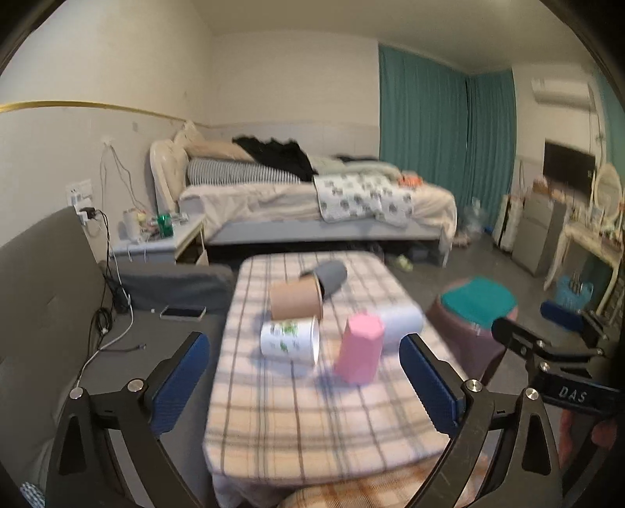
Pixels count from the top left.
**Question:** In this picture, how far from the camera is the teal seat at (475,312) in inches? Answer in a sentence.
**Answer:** The camera sees the teal seat at (475,312) at a depth of 20.1 in.

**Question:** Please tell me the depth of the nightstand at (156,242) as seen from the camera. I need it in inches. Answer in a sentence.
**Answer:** The nightstand at (156,242) is at a depth of 36.0 in.

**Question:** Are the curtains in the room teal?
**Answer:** Yes, they are teal.

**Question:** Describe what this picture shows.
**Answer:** A gripper's view of a lived-in bedroom shows several cups lying or standing on a plaid-covered table, with a grey sofa to the left and a bed behind.

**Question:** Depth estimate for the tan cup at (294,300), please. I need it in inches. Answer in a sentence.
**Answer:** The distance from the camera to the tan cup at (294,300) is 15.9 in.

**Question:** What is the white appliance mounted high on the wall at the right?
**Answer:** It is an air conditioner.

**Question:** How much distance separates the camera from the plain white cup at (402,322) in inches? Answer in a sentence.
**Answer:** The plain white cup at (402,322) is at a depth of 13.7 in.

